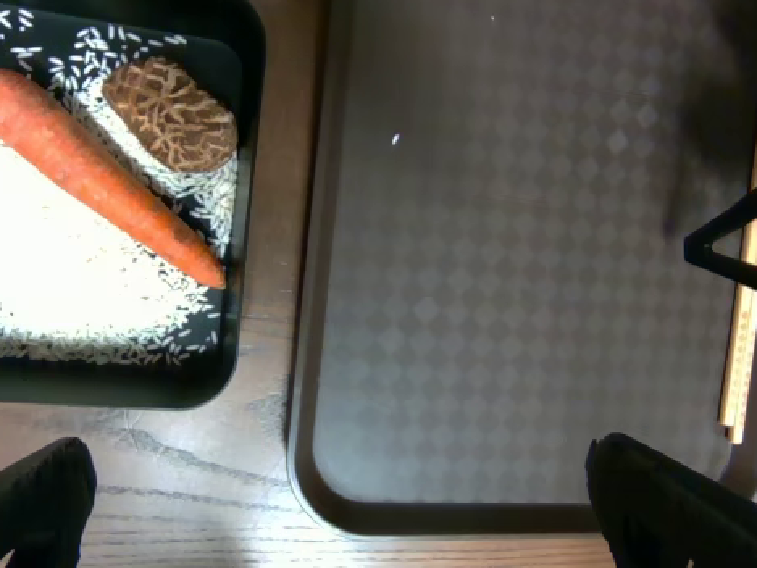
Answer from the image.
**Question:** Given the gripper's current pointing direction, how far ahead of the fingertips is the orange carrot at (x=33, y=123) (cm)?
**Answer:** Still 15.7 cm.

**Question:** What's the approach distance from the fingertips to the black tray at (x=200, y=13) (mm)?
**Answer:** The black tray at (x=200, y=13): 206 mm.

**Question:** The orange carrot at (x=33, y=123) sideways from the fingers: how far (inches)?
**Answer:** Maybe 5.2 in to the left.

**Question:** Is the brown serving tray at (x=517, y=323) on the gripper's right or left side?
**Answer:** My answer: right.

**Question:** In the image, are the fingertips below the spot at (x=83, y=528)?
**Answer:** No.

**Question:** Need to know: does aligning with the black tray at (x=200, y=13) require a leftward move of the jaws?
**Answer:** Yes.

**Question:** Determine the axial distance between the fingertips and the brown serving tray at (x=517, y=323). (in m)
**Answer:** Roughly 0.188 m ahead of the tips.

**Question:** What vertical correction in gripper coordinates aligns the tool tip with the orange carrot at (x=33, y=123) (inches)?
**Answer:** You'd move 1.3 in up.

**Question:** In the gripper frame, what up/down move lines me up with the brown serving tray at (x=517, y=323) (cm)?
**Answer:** It's 8.3 cm down.

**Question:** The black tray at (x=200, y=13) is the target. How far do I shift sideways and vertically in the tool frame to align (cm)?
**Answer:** It's 6.7 cm to the left and 7.6 cm up in the gripper's frame.

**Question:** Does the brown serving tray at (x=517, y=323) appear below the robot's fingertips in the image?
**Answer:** No.

